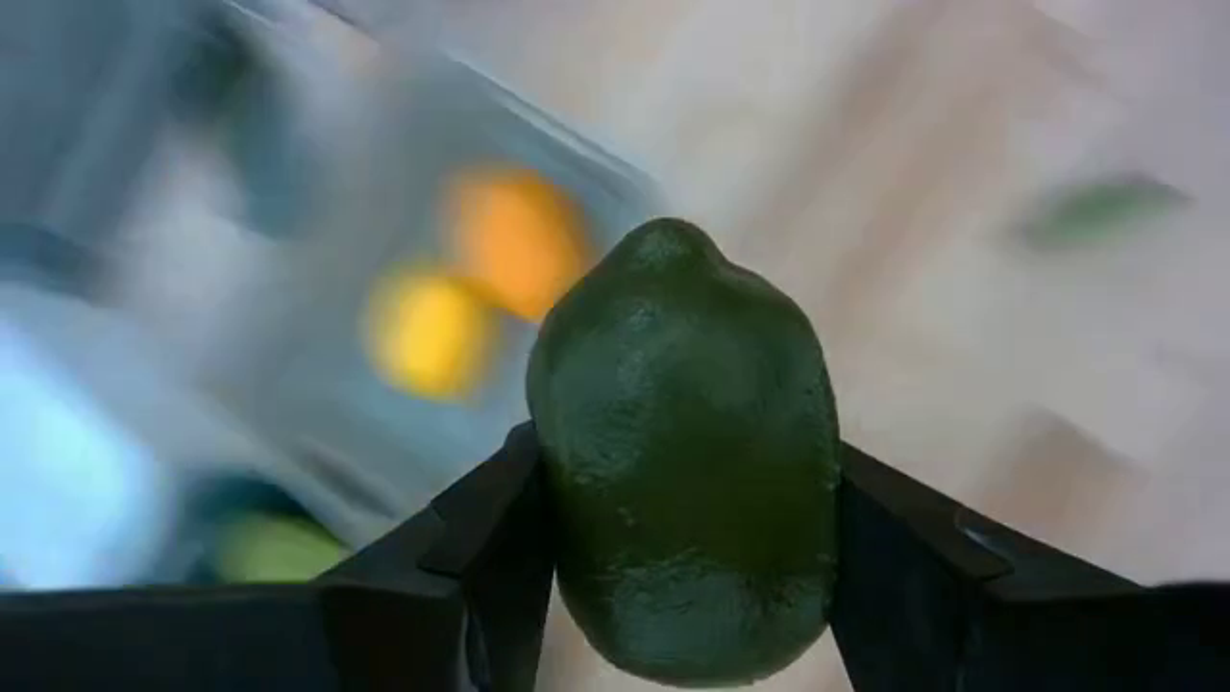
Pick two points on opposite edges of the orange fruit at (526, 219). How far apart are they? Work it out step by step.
Physical size: about 5.7 cm
Opposite edges: (478, 282), (554, 185)
Apparent size = sqrt((554 - 478)^2 + (282 - 185)^2) = 123 px
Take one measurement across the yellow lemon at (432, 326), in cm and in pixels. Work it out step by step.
Physical size: about 6.0 cm
Opposite edges: (410, 393), (449, 276)
Apparent size = sqrt((449 - 410)^2 + (393 - 276)^2) = 123 px
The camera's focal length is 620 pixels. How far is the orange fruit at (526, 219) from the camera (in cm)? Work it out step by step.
Depth = focal length * physical size / apparent size = 620 * 5.7 / 123 = 28.7 cm
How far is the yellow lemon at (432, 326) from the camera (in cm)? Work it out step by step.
Depth = focal length * physical size / apparent size = 620 * 6.0 / 123 = 30.2 cm
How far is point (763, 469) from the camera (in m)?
0.083
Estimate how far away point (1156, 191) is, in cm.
27.2
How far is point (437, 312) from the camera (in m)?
0.298
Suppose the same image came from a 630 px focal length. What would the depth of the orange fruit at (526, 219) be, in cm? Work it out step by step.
Depth = focal length * physical size / apparent size = 630 * 5.7 / 123 = 29.2 cm
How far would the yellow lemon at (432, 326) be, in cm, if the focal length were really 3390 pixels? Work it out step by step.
Depth = focal length * physical size / apparent size = 3390 * 6.0 / 123 = 165.4 cm
